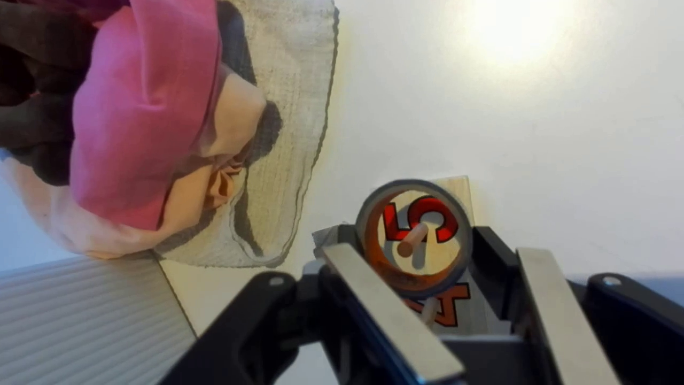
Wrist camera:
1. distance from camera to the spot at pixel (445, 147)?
21.7 cm
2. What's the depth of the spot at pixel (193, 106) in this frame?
20.3 cm
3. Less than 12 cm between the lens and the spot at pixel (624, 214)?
no
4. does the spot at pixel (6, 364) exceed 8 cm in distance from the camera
yes
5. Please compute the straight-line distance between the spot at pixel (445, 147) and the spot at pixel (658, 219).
10.4 cm
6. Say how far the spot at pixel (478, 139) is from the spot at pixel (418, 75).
4.9 cm
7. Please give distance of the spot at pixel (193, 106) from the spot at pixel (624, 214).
22.1 cm
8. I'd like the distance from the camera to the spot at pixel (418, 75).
21.8 cm
